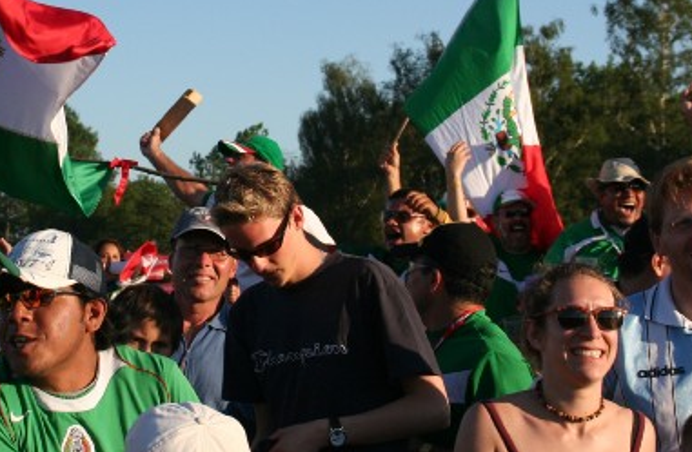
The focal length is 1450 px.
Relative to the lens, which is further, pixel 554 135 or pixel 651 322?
pixel 554 135

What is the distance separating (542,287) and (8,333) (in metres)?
1.60

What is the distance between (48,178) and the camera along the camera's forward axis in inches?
316

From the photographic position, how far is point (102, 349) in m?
4.38

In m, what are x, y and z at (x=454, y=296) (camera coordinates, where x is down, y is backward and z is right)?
(0.26, -5.37, 0.40)

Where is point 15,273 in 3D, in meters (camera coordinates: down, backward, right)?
(0.12, -3.69, -0.84)

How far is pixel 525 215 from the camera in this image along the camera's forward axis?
364 inches

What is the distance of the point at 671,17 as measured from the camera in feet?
194

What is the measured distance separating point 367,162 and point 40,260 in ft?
215

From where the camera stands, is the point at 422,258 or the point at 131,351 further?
the point at 422,258

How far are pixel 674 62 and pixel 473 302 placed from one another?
56.2 meters

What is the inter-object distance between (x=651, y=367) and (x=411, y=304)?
2.50 feet

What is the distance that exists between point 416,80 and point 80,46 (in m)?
61.8

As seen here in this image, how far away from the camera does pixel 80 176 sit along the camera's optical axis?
8695mm

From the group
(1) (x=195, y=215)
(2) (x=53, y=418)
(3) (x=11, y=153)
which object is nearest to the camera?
(2) (x=53, y=418)

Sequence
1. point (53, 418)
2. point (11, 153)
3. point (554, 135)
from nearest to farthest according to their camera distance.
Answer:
point (53, 418) → point (11, 153) → point (554, 135)

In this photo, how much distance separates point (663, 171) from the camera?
15.3 feet

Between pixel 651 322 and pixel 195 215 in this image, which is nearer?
pixel 651 322

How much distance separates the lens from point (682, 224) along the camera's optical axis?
4.53m

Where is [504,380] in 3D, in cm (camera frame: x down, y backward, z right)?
(54, -506, 55)

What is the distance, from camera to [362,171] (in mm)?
69554

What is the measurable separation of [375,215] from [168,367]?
63.9 meters

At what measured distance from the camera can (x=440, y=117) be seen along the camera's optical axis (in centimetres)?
1013
